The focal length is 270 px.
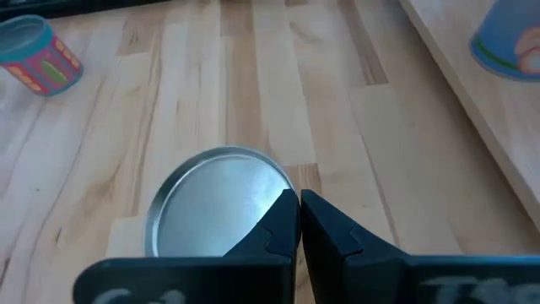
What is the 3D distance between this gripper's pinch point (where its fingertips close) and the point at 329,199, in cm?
11.7

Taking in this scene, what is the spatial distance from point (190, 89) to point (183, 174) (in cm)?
19.2

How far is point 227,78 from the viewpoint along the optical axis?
301 millimetres

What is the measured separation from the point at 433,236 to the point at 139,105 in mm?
299

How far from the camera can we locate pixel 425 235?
7.83 inches

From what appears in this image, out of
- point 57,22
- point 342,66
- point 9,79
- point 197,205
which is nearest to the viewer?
point 197,205

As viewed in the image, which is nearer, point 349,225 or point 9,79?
point 349,225

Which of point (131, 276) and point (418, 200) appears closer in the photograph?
point (131, 276)

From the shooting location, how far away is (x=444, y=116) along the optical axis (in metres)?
0.249

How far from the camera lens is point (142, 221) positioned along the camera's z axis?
0.224 m

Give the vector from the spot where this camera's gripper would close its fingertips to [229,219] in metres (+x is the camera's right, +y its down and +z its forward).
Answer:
(-0.030, 0.010, 0.013)

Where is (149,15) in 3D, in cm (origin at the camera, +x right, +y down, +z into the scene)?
(-17.2, -19.5, 37.9)

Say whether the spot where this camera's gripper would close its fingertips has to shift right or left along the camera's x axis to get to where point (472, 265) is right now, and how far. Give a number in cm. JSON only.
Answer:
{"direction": "right", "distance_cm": 1.6}

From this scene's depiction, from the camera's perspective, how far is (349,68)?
29.1 cm

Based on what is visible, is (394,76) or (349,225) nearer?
(349,225)

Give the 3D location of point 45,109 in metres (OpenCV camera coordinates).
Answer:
(-0.255, -0.051, 0.303)

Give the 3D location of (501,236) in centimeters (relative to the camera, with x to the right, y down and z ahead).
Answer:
(16.4, 5.8, 19.4)

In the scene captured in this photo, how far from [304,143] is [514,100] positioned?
159mm

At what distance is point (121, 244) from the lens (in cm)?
21.7

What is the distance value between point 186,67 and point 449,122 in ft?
0.915

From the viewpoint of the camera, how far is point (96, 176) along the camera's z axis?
0.252 metres

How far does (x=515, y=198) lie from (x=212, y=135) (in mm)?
255

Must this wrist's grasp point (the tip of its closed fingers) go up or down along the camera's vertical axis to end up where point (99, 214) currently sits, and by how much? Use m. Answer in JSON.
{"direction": "down", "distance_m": 0.032}

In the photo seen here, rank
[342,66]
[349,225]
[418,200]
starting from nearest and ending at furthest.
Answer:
[349,225]
[418,200]
[342,66]

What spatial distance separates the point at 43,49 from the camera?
284 millimetres

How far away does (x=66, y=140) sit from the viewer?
27.7 centimetres

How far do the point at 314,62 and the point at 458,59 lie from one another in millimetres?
134
